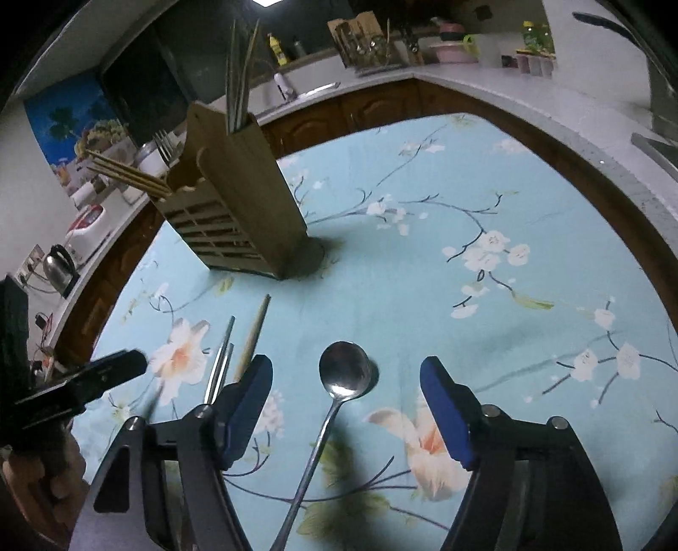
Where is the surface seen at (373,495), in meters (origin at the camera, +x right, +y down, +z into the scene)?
(0.015, 0.109, 0.107)

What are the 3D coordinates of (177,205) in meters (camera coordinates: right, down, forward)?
(-0.167, -0.085, 0.213)

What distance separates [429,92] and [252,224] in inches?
37.78

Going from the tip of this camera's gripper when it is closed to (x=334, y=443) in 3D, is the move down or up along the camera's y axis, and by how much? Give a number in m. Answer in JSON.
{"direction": "down", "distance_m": 0.053}

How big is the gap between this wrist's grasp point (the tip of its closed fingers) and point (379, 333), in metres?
0.048

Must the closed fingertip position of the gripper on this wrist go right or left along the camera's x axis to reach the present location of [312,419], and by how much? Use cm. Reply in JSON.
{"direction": "left", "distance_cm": 2.1}

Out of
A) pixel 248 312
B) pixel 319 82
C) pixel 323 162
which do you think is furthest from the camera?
pixel 319 82

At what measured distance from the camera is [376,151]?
0.368 m

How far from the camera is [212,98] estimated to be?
138.4 centimetres

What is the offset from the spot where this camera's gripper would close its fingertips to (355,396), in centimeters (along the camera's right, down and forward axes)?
(0.5, 2.6, 1.8)

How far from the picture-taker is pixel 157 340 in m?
0.258

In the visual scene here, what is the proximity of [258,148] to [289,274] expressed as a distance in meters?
0.120

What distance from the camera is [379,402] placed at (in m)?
0.142

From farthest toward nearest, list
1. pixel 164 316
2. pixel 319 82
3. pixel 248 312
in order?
pixel 319 82 → pixel 164 316 → pixel 248 312

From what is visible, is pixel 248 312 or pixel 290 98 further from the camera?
pixel 290 98

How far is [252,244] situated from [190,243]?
129mm

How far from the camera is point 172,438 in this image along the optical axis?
0.201 feet

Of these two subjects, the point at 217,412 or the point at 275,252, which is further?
the point at 275,252

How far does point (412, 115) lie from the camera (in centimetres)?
97.5

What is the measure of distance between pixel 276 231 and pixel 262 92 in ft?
5.608

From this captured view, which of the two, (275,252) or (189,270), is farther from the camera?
(189,270)

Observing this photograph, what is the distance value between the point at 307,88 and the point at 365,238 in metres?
1.628

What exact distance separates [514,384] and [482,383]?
2.0 cm

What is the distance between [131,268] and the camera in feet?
3.104

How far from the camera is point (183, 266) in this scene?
1.154ft

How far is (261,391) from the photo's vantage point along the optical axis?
10.2 cm

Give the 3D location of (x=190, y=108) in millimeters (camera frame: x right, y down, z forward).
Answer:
(-158, -187, 183)
